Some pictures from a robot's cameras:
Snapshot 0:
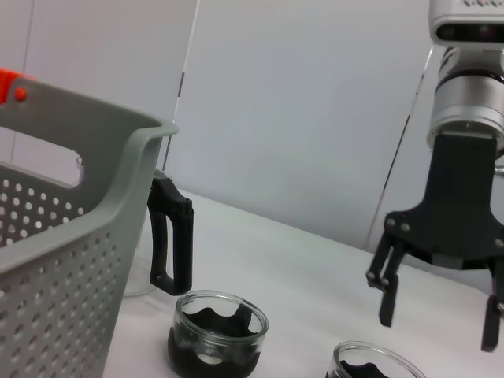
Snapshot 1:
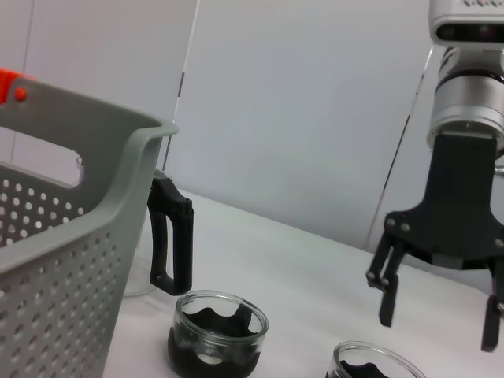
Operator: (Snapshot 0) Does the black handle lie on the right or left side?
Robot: left
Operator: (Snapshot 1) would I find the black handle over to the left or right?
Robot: left
